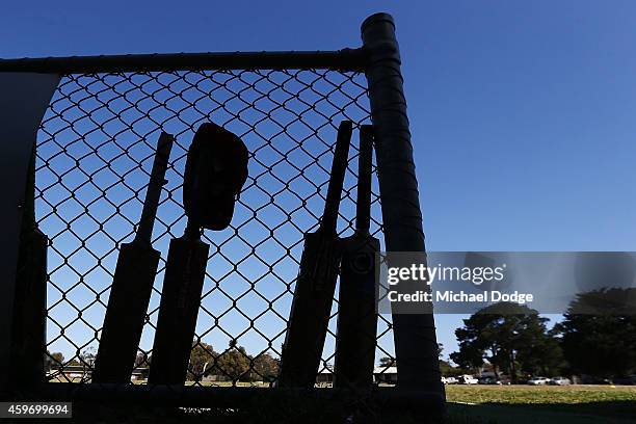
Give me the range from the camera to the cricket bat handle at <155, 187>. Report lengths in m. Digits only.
2.01
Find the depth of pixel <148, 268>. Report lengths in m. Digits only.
1.90
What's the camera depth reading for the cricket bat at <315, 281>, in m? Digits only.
1.88
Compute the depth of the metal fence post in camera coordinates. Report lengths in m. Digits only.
1.92
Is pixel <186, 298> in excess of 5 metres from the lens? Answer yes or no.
no
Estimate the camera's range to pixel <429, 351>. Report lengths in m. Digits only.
1.77
